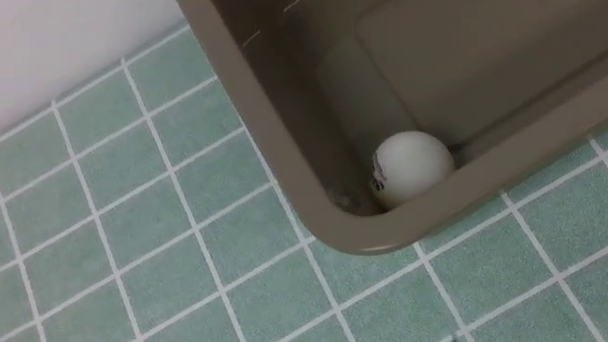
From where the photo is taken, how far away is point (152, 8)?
0.49 meters

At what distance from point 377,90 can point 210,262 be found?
12.4 centimetres

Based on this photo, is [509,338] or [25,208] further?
[25,208]

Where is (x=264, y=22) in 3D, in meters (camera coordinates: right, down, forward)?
(-0.021, -0.081, 0.469)

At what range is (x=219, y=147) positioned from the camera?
0.46m

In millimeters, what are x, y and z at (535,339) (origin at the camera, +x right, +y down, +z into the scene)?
(101, 74, 362)

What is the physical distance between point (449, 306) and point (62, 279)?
209 mm

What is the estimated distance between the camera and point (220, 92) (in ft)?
1.55

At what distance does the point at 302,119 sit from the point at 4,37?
0.18 m

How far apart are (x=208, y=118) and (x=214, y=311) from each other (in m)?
0.11

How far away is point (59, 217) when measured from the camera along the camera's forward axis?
1.552 ft

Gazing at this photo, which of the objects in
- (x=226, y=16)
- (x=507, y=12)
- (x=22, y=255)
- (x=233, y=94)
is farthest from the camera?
(x=22, y=255)

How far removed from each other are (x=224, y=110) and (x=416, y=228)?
0.626ft

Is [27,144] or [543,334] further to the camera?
[27,144]

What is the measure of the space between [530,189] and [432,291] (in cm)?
6.7

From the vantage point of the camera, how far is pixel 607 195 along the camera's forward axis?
378mm

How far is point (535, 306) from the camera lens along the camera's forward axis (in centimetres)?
36.7

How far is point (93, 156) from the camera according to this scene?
48.3cm

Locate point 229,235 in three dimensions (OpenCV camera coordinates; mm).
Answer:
(-38, 33, 433)

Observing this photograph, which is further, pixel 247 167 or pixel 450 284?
pixel 247 167

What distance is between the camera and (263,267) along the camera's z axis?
419mm

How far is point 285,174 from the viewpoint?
33.3cm

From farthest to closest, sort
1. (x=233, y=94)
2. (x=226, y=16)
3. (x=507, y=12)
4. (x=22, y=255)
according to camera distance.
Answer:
(x=22, y=255)
(x=507, y=12)
(x=226, y=16)
(x=233, y=94)
